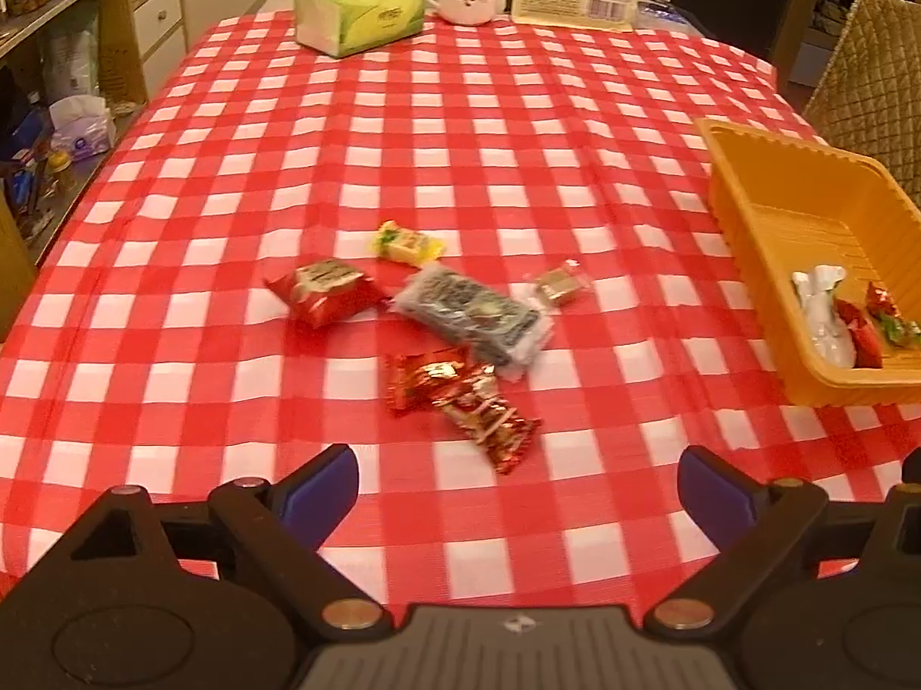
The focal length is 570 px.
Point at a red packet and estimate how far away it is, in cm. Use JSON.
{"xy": [325, 289], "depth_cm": 29.8}
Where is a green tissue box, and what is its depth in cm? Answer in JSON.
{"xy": [358, 6], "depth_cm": 54.9}
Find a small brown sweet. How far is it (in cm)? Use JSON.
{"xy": [557, 287], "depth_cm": 35.5}
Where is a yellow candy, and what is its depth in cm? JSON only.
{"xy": [407, 242], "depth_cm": 36.4}
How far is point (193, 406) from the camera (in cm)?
27.0
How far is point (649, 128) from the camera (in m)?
0.552
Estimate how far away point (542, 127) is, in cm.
51.6
